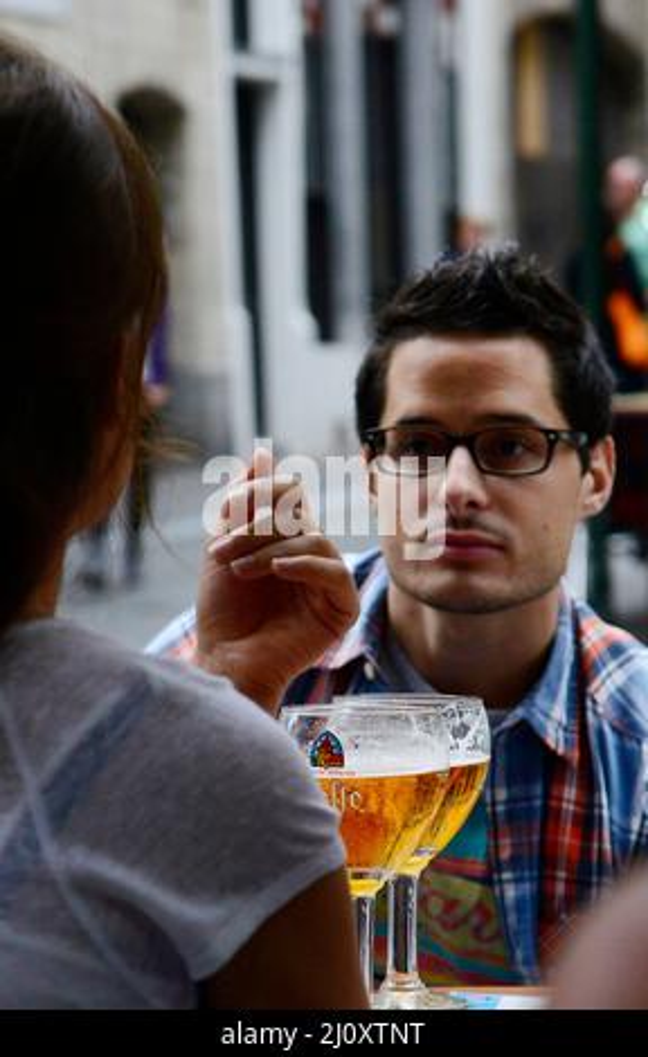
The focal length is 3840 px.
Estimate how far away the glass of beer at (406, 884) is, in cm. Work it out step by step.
Edge pixels: (432, 696), (432, 1007)
Physical span: about 15.7 cm
Span in the image = 1007 - 696 = 311 px
Depth = focal length * physical span / span in the image = 3840 * 15.7 / 311 = 193.9 cm
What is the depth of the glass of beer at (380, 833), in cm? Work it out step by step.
Edge pixels: (283, 709), (371, 991)
Physical span: about 14.6 cm
Span in the image = sqrt((371 - 283)^2 + (991 - 709)^2) = 295 px
Depth = focal length * physical span / span in the image = 3840 * 14.6 / 295 = 190.0 cm
